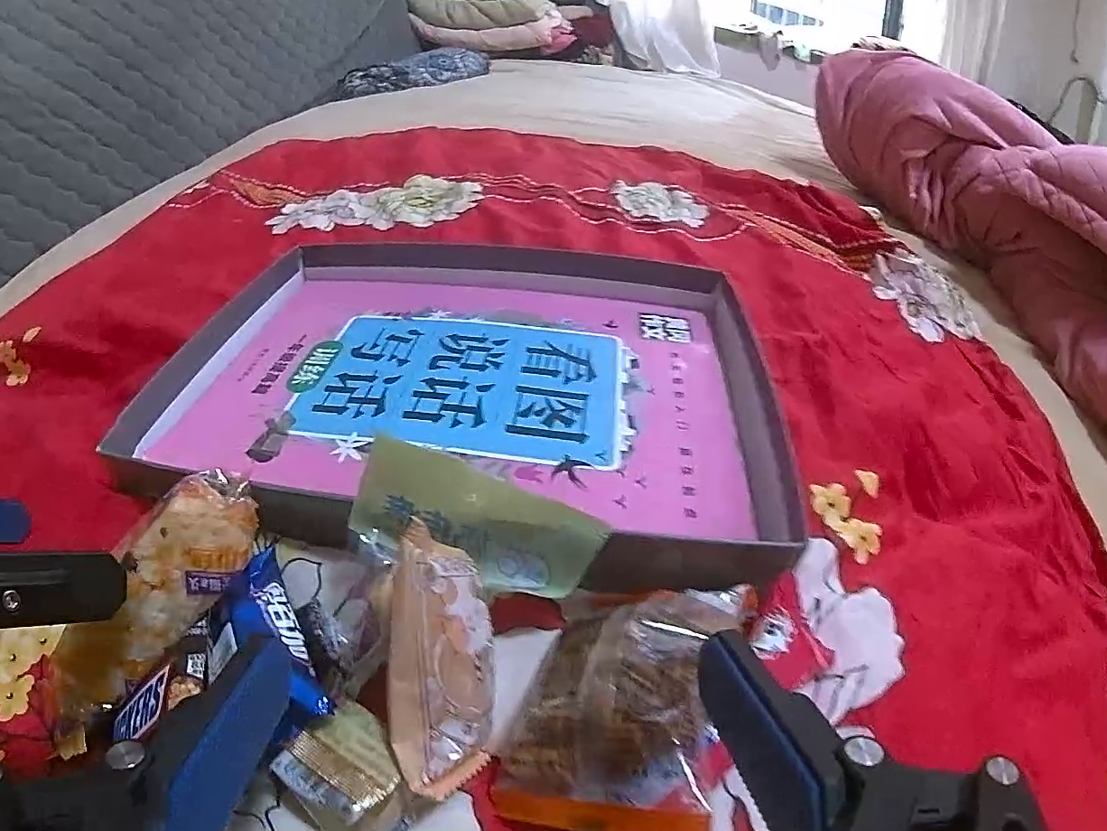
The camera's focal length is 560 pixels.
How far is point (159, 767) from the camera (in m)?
0.063
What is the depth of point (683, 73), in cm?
181.6
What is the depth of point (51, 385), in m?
0.305
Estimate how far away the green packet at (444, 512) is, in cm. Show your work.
Actual span ≈ 7.9 cm
Endpoints: (360, 486), (593, 559)
Apparent span = √((593 − 360)² + (559 − 486)²) = 244 px
Distance = focal length × actual span ÷ apparent span = 560 × 7.9 ÷ 244 = 18.1 cm
